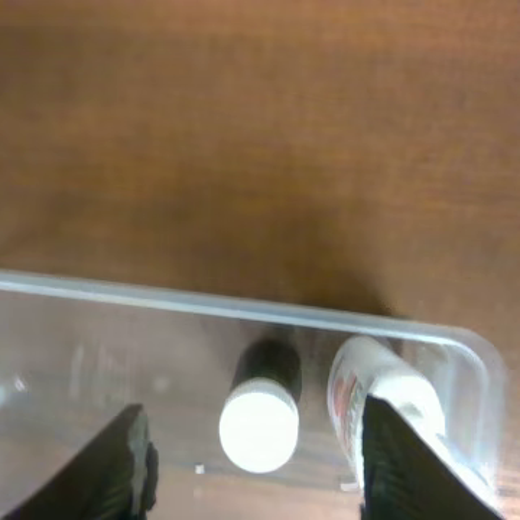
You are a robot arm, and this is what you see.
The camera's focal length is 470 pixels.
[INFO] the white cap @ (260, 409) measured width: 1 inch.
